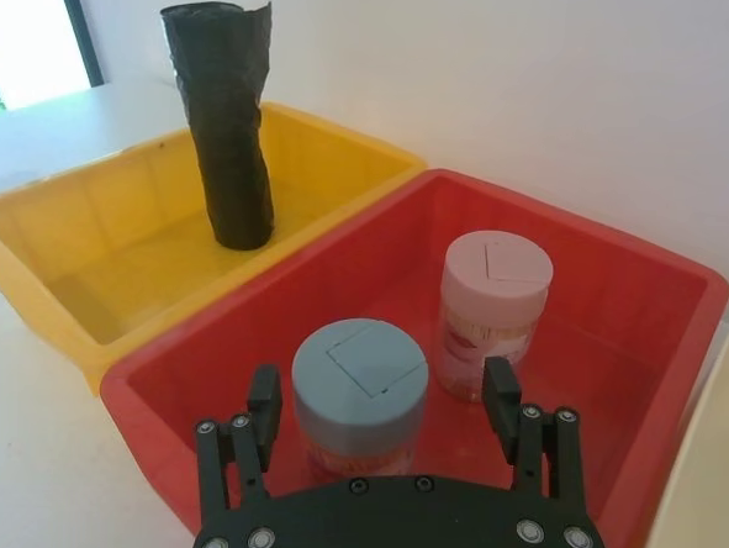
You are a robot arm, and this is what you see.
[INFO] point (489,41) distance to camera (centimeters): 33.9
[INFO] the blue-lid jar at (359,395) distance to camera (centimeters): 16.8
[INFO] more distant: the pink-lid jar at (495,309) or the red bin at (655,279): red bin
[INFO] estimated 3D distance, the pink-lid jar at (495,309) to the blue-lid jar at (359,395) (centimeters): 8.0
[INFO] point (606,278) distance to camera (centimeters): 27.2
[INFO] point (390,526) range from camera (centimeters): 10.2
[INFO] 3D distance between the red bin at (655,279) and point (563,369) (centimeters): 6.9
